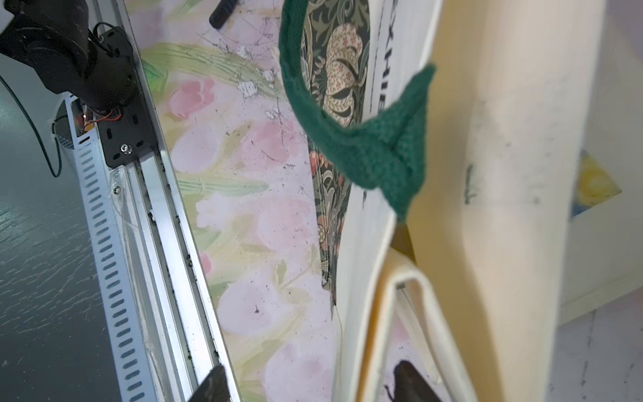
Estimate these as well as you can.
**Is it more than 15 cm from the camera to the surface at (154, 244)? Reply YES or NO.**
YES

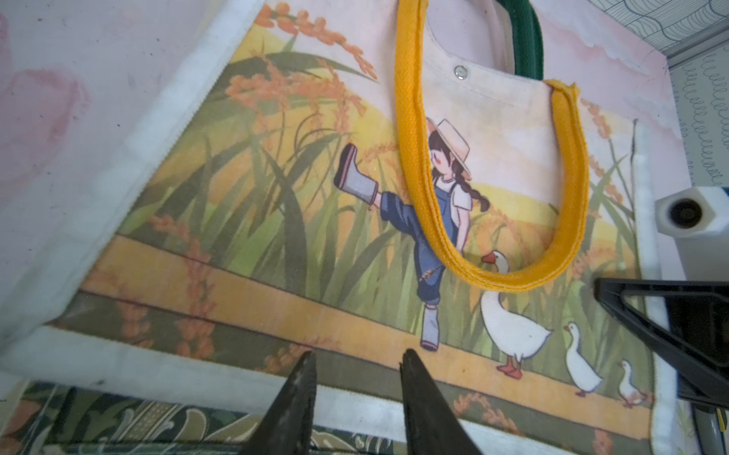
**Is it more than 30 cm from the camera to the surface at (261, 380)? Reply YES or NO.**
NO

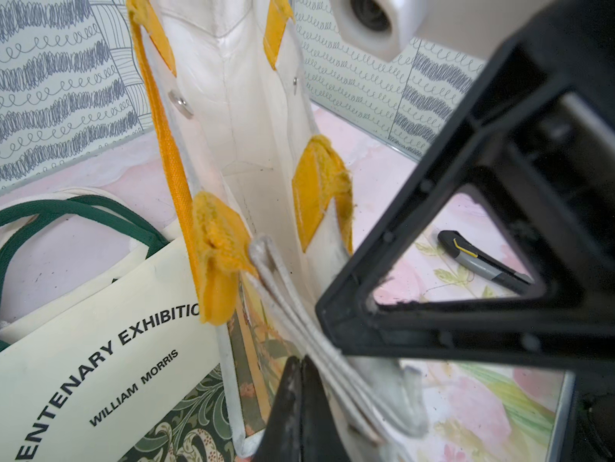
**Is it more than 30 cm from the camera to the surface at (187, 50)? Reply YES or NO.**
NO

